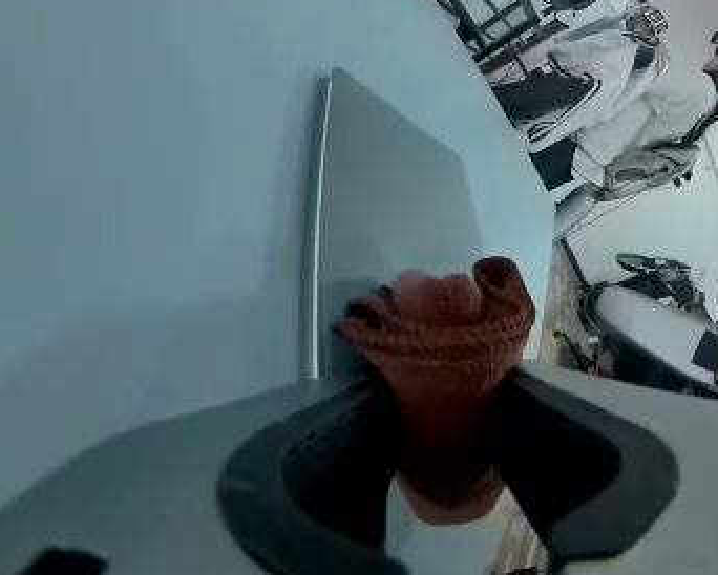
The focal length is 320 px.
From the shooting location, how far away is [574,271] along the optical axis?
3702 mm

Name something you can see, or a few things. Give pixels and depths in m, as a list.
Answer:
- notebook [393, 200]: 0.180 m
- cloth [439, 343]: 0.087 m

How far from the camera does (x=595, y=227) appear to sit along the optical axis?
322.2 centimetres

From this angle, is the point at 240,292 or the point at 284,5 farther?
the point at 284,5

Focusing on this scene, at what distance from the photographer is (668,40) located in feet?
5.34

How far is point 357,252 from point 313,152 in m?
0.06

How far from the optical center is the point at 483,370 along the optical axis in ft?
0.29

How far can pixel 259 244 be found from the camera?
0.12m

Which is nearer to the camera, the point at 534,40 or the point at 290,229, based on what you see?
the point at 290,229

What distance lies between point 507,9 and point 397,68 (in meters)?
2.22

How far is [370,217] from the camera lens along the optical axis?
0.534 feet

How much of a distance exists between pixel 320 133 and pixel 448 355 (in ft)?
0.42

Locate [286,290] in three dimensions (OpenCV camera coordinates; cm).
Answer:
(-2.8, 0.2, 12.7)

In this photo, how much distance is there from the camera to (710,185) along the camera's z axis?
2119mm

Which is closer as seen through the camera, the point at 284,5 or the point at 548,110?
the point at 284,5

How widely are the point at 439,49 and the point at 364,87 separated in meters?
0.29

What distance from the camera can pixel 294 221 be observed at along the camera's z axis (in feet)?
0.45

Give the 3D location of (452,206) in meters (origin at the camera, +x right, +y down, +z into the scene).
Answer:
(0.070, -0.060, 0.227)
